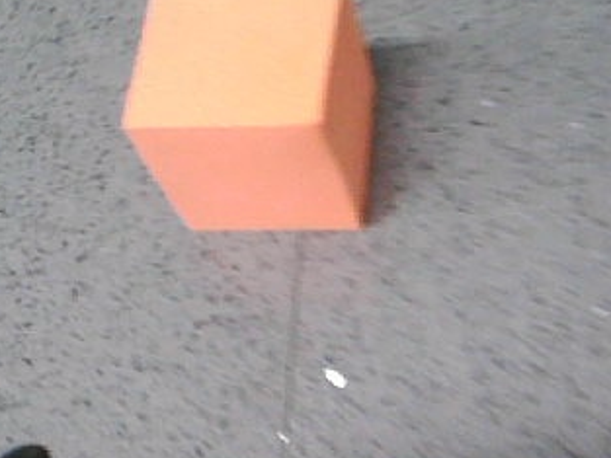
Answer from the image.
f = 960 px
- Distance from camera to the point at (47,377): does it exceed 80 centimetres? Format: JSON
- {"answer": false}
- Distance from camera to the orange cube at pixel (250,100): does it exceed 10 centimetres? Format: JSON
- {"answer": true}
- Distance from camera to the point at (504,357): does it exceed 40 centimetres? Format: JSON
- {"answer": false}
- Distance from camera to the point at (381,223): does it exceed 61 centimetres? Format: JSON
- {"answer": false}
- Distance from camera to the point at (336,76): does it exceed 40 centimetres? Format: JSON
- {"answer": false}
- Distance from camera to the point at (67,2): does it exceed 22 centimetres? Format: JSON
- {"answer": true}
